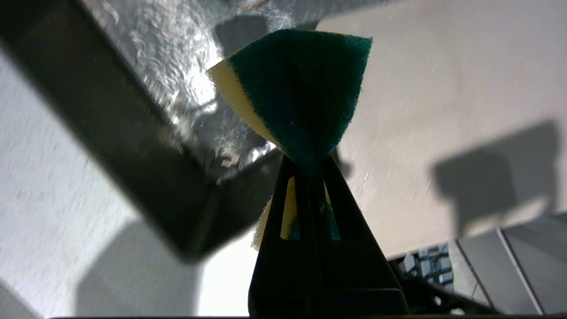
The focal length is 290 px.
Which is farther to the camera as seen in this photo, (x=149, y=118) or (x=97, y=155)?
(x=149, y=118)

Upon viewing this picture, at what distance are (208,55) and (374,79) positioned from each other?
0.23 meters

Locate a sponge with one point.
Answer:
[301, 92]

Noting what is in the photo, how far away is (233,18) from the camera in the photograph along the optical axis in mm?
396

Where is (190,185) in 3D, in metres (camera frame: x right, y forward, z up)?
(-0.124, 0.387, -0.029)

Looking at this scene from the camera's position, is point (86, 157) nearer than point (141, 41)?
Yes

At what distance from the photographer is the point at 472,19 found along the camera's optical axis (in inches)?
12.58

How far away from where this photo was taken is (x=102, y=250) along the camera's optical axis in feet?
0.98

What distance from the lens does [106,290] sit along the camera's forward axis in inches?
12.23

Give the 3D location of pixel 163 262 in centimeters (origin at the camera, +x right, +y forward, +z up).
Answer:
(-12.8, 30.7, -10.6)

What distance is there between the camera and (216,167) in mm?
427

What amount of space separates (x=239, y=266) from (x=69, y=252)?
0.18m

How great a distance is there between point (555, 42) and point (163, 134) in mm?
500

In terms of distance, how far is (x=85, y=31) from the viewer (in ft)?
1.27

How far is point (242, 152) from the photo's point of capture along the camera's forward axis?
420 millimetres

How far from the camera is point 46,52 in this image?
313 mm

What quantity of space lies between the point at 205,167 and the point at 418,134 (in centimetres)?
29.1
